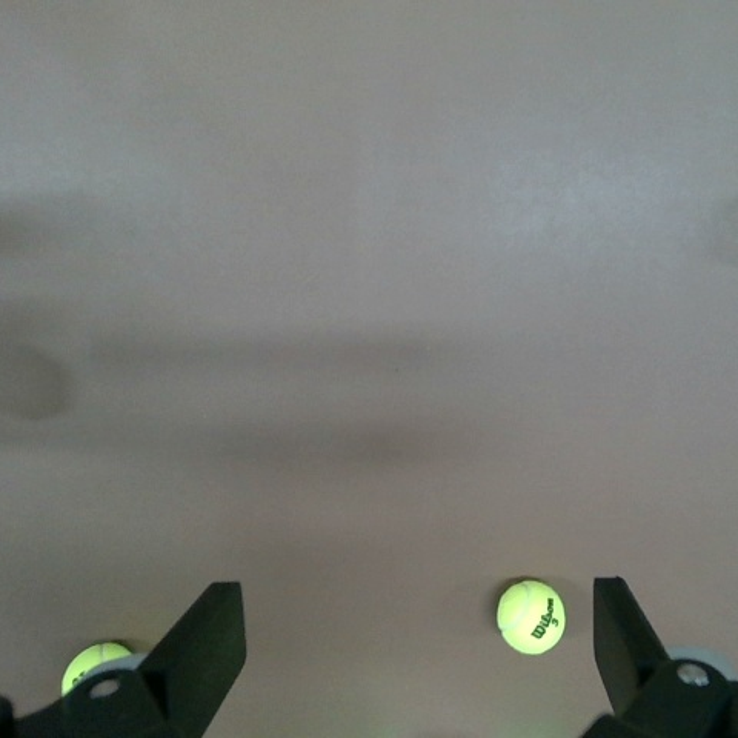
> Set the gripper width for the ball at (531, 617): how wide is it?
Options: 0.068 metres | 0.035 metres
0.068 metres
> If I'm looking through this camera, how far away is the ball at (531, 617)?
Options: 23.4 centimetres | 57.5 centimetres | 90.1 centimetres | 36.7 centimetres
57.5 centimetres
